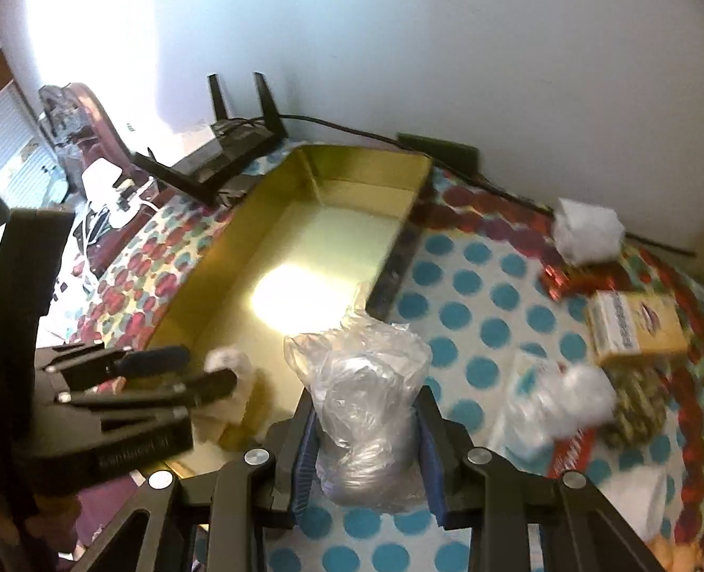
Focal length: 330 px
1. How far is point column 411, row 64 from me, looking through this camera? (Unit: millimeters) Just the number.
271
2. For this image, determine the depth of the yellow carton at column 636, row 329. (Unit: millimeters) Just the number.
164
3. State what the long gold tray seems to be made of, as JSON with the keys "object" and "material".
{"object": "gold tray", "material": "shiny metal or metallic-coated card"}
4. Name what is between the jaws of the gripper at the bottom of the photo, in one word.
Plastic
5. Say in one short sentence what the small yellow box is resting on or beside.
The yellow box is next to a shiny red wrapper on the patterned tablecloth.
